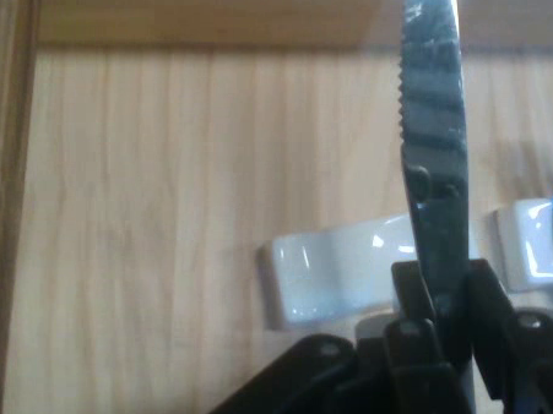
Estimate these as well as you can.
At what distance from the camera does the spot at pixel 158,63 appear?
About 0.303 m

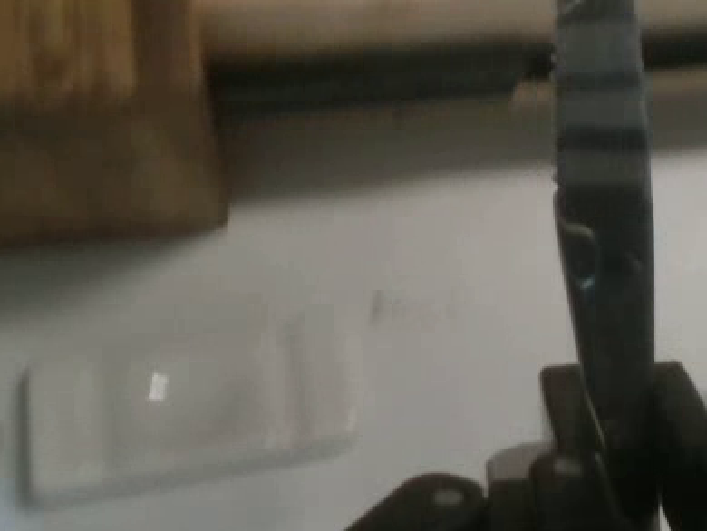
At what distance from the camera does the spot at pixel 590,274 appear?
About 0.165 m

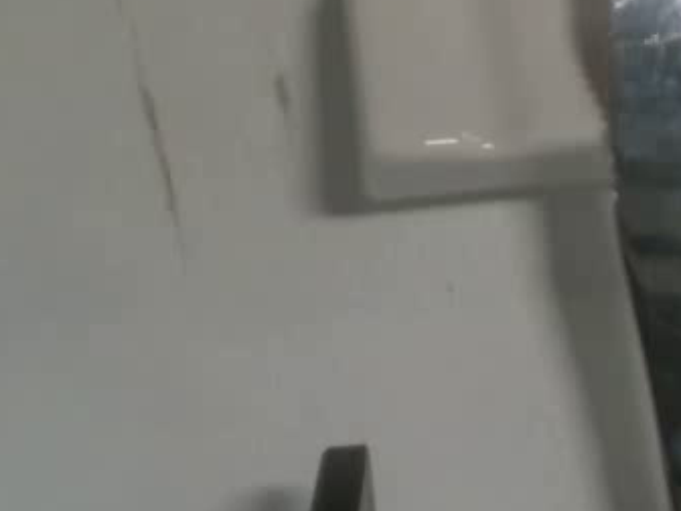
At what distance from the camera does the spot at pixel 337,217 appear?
About 0.209 m

